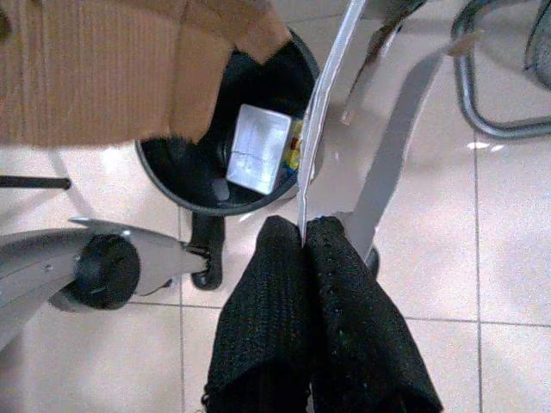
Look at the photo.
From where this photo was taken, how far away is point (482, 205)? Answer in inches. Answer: Approximately 24.0in.
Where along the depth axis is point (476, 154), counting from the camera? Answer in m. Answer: Close to 0.609m.
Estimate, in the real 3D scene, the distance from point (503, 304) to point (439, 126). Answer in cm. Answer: Just about 33.0cm.
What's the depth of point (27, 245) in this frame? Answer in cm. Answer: 31.0cm from the camera.
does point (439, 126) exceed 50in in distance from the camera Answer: Nope.
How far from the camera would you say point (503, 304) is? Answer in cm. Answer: The depth is 60.4cm.
